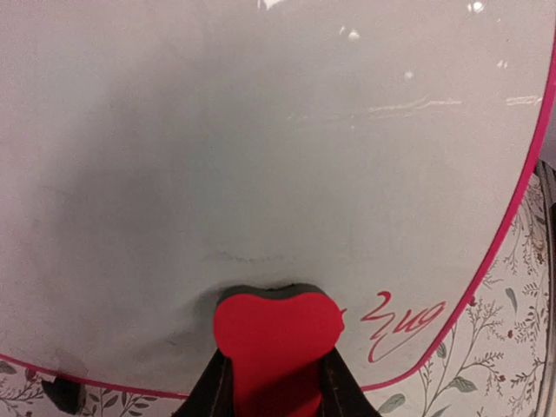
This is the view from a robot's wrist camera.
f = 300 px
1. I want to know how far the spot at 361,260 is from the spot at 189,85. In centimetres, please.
7 centimetres
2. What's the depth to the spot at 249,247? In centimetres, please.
9 centimetres
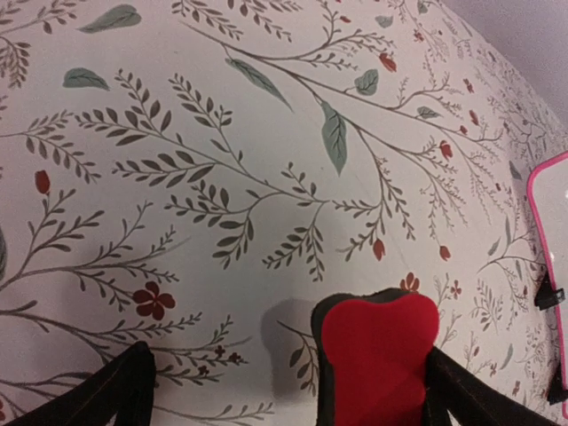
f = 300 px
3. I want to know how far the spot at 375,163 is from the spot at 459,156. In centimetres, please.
9 centimetres
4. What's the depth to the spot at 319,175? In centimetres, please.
14 centimetres
